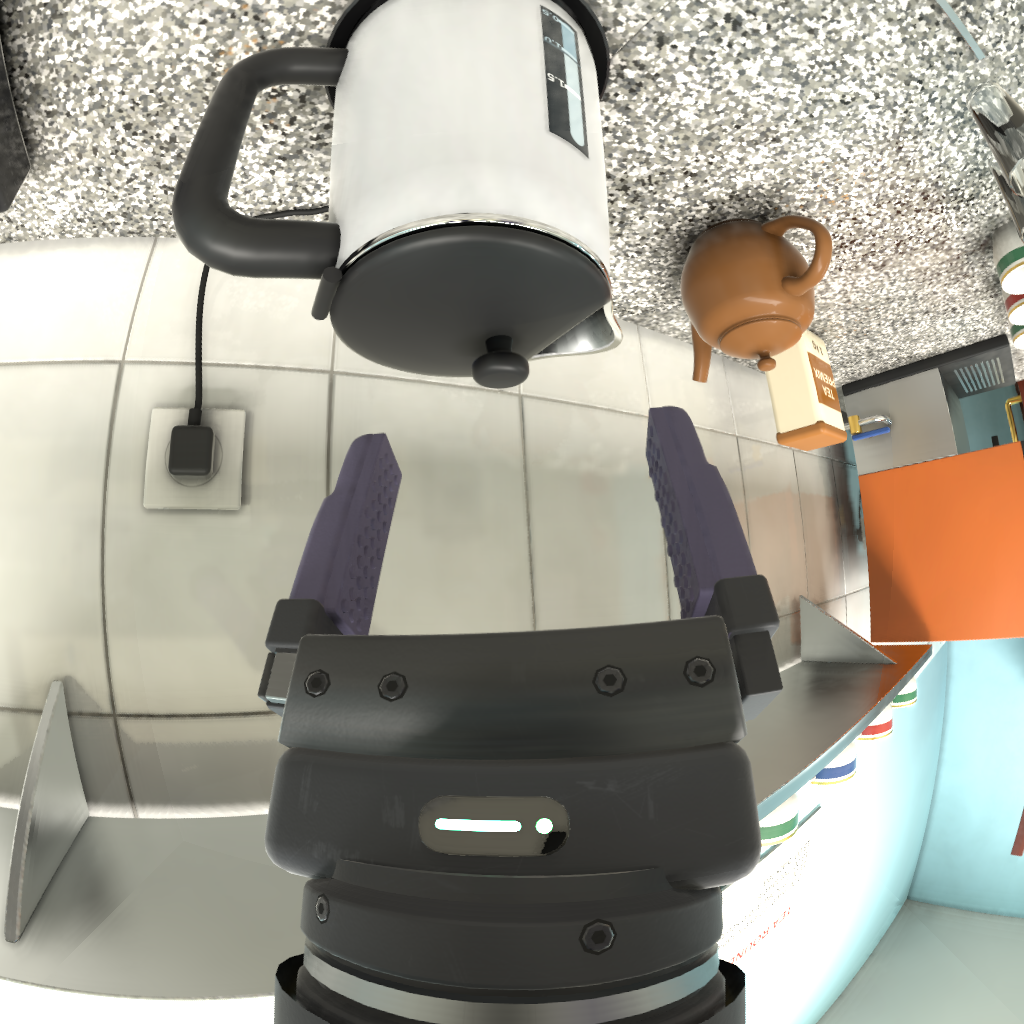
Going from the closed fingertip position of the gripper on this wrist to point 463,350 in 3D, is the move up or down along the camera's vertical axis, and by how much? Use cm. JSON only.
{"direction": "up", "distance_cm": 5.2}

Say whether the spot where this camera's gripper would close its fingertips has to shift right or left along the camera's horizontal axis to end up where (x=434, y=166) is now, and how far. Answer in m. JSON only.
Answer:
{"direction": "left", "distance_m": 0.028}

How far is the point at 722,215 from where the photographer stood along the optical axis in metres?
0.380

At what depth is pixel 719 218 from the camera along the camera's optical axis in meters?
0.386

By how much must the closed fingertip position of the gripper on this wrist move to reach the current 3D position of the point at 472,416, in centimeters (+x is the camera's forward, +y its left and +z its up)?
(35.7, 4.2, 7.8)

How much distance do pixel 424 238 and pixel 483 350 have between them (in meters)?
0.074

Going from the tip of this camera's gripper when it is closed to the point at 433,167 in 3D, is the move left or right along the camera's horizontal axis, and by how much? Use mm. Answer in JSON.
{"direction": "left", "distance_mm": 28}

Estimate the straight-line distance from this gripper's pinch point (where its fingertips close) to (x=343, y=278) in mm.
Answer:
92

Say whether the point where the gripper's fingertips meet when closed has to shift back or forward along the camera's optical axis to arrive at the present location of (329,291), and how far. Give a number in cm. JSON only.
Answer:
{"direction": "forward", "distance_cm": 2.7}

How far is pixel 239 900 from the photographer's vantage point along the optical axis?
0.195 meters

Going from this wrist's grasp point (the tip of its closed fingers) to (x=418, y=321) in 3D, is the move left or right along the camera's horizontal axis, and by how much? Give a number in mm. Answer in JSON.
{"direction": "left", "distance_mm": 38}

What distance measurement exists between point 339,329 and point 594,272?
0.105 m

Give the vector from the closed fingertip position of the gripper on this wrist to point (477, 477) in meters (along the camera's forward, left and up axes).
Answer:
(0.350, 0.036, 0.015)

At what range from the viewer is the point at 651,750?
0.057 meters

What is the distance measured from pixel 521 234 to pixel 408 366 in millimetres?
100

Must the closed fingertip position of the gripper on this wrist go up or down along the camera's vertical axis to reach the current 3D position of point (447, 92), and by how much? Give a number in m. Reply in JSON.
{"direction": "up", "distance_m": 0.141}

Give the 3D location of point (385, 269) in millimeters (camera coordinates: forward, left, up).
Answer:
(146, 43, 82)

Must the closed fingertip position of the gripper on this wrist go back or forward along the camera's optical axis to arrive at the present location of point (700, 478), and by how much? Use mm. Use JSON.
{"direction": "back", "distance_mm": 30}

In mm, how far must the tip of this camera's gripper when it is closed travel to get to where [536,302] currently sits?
73

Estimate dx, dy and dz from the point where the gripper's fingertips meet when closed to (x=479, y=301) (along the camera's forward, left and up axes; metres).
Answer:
(0.037, 0.013, 0.058)
